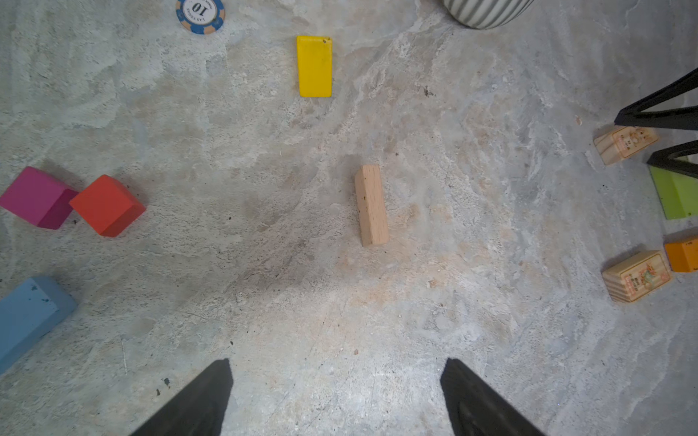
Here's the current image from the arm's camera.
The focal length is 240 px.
<question>Where do I need to move, side to side and up and down, to be pointing at the red block at (107, 206) in cm? No need to be exact. Positive means left and up.</question>
<answer>[16, 3]</answer>
<question>Where do I need to move, side to side and up and down, to be pointing at the plain tan block at (366, 180) in cm? No need to be exact. Use signs: + is left and up.</question>
<answer>[-3, 4]</answer>
<question>Where do I need to move, side to side and up and down, to be pointing at the yellow block at (313, 47) in cm? No need to be exact. Use signs: + is left and up.</question>
<answer>[2, 13]</answer>
<question>The blue block at (49, 306): nearer than 8.2 cm to the end effector's fingertips? Yes or no?</question>
<answer>No.</answer>
<question>What forward advance puts the fingertips level with the red block at (107, 206) in cm? No need to be exact.</question>
<answer>10</answer>
